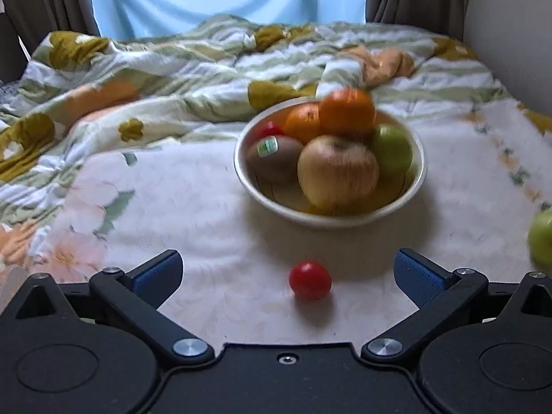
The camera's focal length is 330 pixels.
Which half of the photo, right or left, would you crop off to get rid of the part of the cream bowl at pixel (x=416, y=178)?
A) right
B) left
A
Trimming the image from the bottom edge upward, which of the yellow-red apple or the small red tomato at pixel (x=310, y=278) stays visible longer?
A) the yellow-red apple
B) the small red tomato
A
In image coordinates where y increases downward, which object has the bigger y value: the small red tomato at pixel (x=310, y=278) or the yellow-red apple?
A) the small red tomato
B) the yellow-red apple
A
